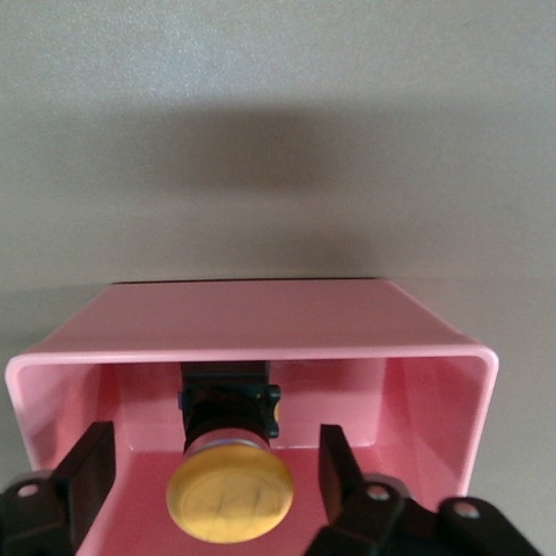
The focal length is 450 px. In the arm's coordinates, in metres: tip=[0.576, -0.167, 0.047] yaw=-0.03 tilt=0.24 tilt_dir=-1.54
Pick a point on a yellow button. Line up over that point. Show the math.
Yellow button: pixel (229, 492)
Spot straight below the gripper: (220, 442)
Error right in the picture ~ 0.005 m
Error up in the picture ~ 0.007 m (measured in the arm's xy plane; from this camera angle, the point appears below the landing spot)
Picture right, in the arm's axes = (cos(yaw), sin(yaw)) = (cos(-0.03), sin(-0.03)) = (1.000, -0.030)
Picture up, in the arm's axes = (-sin(yaw), cos(yaw)) = (0.030, 1.000)
Move = error right * picture right + error up * picture up = 0.005 * (1.000, -0.030) + 0.007 * (0.030, 1.000) = (0.005, 0.007) m
New position = tip + move = (0.576, -0.167) + (0.005, 0.007) = (0.581, -0.160) m
Distance to move = sqrt(0.005**2 + 0.007**2) = 0.009 m
Already lined up (within 0.02 m)? 0.009 < 0.02, so yes
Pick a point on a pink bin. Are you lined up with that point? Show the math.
Pink bin: pixel (374, 341)
Spot straight below the gripper: (220, 442)
Error right in the picture ~ 0.050 m
Error up in the picture ~ 0.048 m
Picture right, in the arm's axes = (cos(yaw), sin(yaw)) = (cos(-0.03), sin(-0.03)) = (1.000, -0.030)
Picture up, in the arm's axes = (-sin(yaw), cos(yaw)) = (0.030, 1.000)
Move = error right * picture right + error up * picture up = 0.050 * (1.000, -0.030) + 0.048 * (0.030, 1.000) = (0.051, 0.046) m
New position = tip + move = (0.576, -0.167) + (0.051, 0.046) = (0.627, -0.121) m
Distance to move = sqrt(0.051**2 + 0.046**2) = 0.069 m
Lined up (within 0.02 m)? 0.069 >= 0.02, so no
